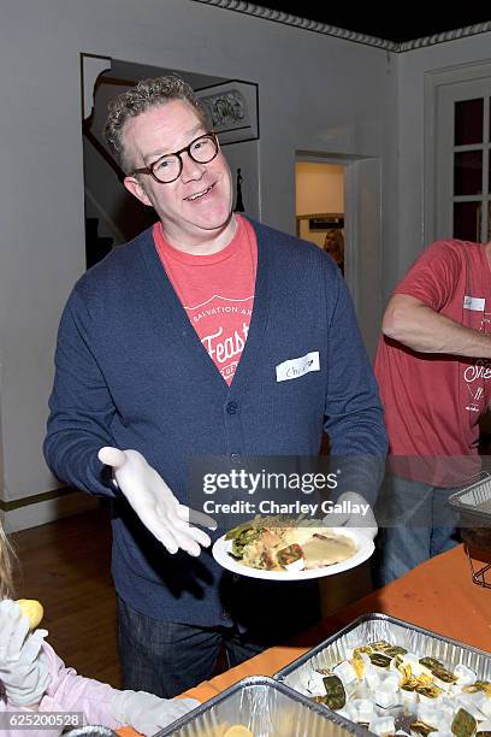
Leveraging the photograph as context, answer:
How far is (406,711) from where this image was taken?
1.12 metres

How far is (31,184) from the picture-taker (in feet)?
12.5

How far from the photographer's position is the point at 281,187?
16.9 ft

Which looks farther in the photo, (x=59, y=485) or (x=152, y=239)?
(x=59, y=485)

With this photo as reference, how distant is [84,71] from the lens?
13.1 ft

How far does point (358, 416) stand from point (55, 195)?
111 inches

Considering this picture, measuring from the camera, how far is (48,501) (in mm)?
4082

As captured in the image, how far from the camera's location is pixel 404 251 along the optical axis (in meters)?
6.02

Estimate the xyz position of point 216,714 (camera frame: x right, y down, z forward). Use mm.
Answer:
(-40, 465, 1016)

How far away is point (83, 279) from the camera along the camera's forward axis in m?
1.59

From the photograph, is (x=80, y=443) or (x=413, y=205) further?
(x=413, y=205)

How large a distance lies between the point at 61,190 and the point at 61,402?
2.68 metres

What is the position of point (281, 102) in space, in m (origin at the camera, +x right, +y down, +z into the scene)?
(0.24, -1.77, 5.05)

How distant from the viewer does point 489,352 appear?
2.01 meters

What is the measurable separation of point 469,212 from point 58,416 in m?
4.78

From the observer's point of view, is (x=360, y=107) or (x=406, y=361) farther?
(x=360, y=107)

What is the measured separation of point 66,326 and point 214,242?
352mm

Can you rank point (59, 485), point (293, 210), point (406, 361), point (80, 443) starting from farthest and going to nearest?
point (293, 210) > point (59, 485) > point (406, 361) > point (80, 443)

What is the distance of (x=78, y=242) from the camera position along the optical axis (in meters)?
4.06

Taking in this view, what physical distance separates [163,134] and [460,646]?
1057 millimetres

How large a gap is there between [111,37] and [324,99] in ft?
5.90

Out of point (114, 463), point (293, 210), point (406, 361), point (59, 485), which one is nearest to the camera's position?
point (114, 463)

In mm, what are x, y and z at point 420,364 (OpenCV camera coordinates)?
(495, -12, 2139)
